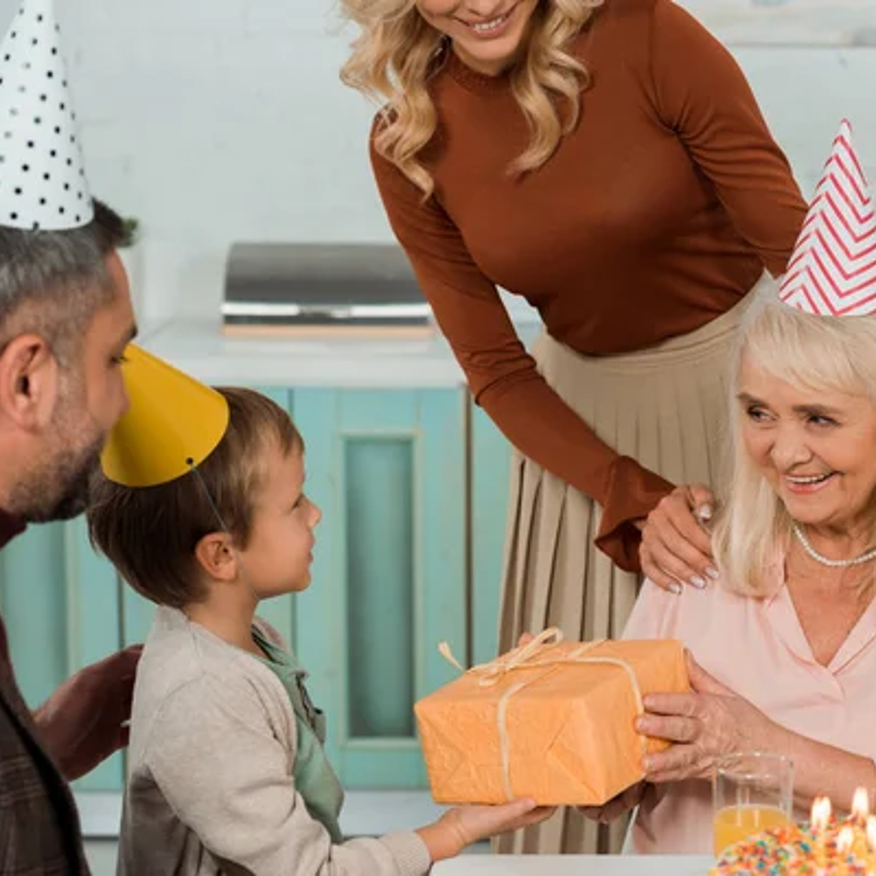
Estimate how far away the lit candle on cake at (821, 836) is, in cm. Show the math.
Opposite edges: (822, 797), (816, 875)
Physical span ~ 6.3 cm
Span in pixels = sqrt((822 - 816)**2 + (875 - 797)**2) = 78 px
Focal length ~ 1980 px
Distance from the camera = focal length * physical span / span in pixels = 1980 * 6.3 / 78 = 159.9 cm
